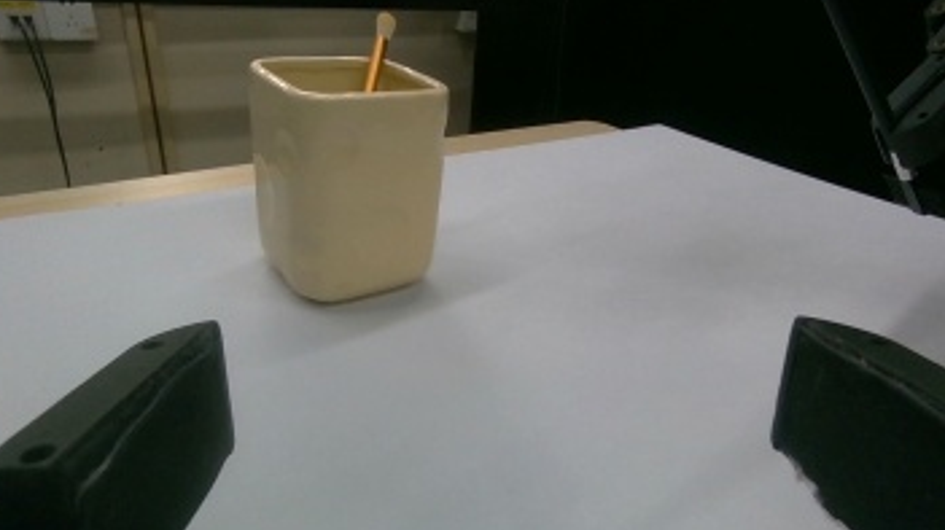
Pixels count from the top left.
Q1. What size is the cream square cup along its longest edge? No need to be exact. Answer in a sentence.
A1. The length of the cream square cup is about 134mm.

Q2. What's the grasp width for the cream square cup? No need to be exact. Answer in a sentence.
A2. The estimated width of the cream square cup is 95mm.

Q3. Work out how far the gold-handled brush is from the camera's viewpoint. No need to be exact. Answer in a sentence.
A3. The estimated depth of the gold-handled brush from the camera is 322mm.

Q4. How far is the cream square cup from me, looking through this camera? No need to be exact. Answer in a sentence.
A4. Looking through the camera, the cream square cup is about 260mm away.

